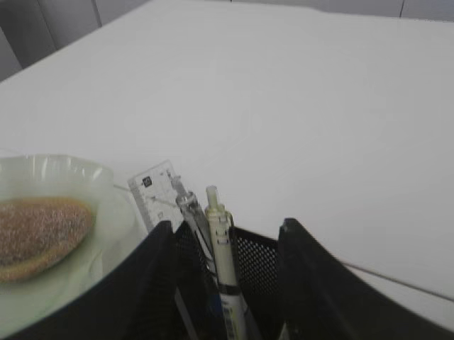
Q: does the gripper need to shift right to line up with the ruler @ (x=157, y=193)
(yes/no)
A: no
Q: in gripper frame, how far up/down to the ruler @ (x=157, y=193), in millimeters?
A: You'd move 21 mm down.
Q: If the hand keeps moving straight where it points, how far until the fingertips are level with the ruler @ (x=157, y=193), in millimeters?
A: About 61 mm, forward only.
